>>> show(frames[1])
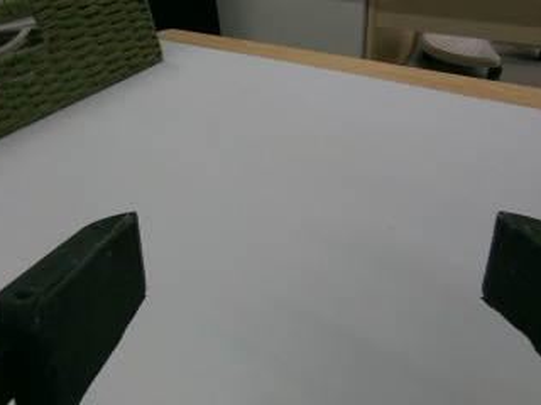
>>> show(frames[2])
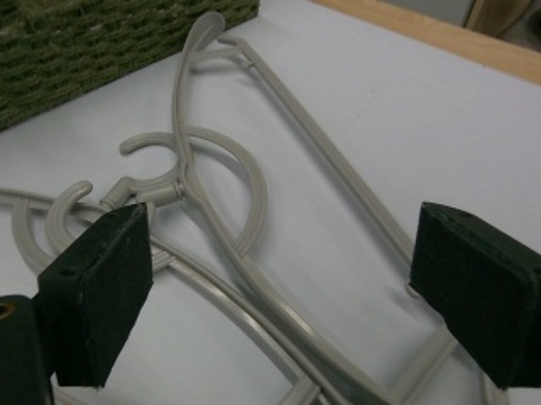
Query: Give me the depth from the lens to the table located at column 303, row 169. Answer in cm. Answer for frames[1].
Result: 32.0 cm
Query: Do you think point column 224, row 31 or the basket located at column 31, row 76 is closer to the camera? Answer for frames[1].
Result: the basket located at column 31, row 76
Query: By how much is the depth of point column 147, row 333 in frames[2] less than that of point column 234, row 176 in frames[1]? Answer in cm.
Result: 13.3 cm
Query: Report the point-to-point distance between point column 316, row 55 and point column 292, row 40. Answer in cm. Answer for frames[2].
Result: 3.6 cm
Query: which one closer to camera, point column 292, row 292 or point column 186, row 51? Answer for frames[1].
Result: point column 292, row 292
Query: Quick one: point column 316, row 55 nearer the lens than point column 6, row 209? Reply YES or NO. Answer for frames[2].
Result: NO
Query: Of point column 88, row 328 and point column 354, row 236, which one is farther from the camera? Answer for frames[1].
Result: point column 354, row 236
